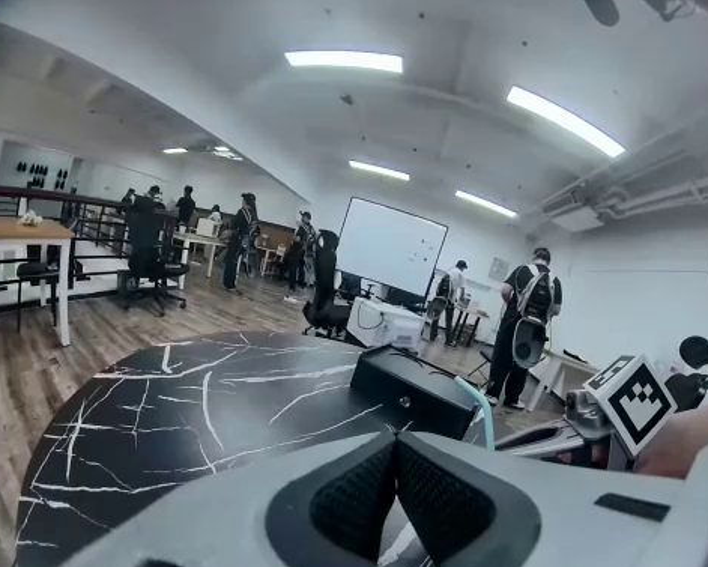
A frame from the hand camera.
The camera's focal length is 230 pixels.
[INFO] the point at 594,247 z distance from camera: 8 ft
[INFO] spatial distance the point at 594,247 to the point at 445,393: 14 ft
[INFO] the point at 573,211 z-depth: 8 ft
